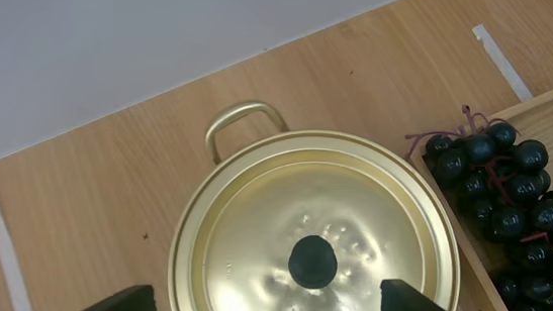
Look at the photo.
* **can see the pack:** Nope
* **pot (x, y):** <268, 235>
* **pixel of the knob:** <312, 261>
